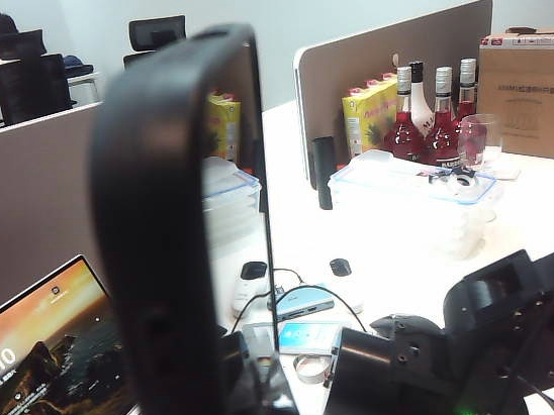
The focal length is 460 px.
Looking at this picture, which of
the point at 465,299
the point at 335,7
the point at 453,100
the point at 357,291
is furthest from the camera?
the point at 335,7

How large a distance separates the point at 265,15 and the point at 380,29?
1.845 m

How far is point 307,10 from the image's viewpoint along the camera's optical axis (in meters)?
2.577

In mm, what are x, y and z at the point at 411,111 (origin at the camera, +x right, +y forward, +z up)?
(304, 1021, 217)

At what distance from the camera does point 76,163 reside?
63.1 cm

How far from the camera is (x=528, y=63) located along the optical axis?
1.074m

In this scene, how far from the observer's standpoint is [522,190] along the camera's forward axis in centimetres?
98.9

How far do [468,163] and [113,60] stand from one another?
389.5 cm

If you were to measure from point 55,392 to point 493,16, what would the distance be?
2.132m

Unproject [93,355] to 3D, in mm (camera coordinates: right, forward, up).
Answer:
(-220, 566, -178)

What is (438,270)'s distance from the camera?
77.4 centimetres

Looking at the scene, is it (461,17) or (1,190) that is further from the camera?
(461,17)

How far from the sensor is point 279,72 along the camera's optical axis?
2.931 m

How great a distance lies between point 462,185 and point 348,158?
1.291 ft

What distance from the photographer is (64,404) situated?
1.728 feet

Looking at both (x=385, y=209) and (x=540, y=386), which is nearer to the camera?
(x=540, y=386)

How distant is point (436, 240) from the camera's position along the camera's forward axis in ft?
2.613

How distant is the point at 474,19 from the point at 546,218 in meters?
1.021

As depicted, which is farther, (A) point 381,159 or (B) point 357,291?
(A) point 381,159

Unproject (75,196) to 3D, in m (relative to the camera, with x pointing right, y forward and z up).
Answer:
(-0.275, 0.639, 0.015)

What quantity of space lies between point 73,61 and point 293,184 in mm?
3666

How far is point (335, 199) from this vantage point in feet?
2.993

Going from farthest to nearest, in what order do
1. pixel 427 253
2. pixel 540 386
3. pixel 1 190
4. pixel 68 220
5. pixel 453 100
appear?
pixel 453 100 → pixel 427 253 → pixel 68 220 → pixel 1 190 → pixel 540 386
